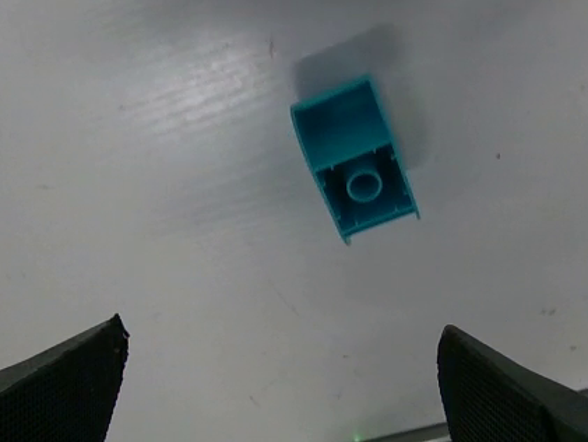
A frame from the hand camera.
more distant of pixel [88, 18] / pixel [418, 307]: Pixel [418, 307]
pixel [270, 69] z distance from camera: 22.1 cm
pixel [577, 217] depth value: 26.7 cm
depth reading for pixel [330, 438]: 36.4 cm
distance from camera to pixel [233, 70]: 22.0 cm
